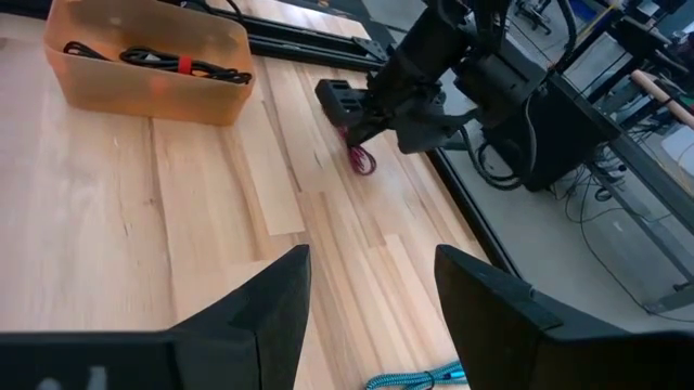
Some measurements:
> What's the distance from my viewpoint to the spot at pixel (603, 125)?
about 207.2 centimeters
> How far away does the spot at pixel (87, 287) sit from the point where this was shot?
about 26.2 centimeters
> Distance from camera: which is greater, the spot at pixel (133, 167) or the spot at pixel (334, 212)?
the spot at pixel (334, 212)
> What's the range from the camera to the spot at pixel (150, 70)?
about 32.9 centimeters
> Estimate depth: the spot at pixel (622, 94).
about 228.8 centimeters
> Please report the distance between the lens and the spot at pixel (279, 211).
about 37.9 centimeters
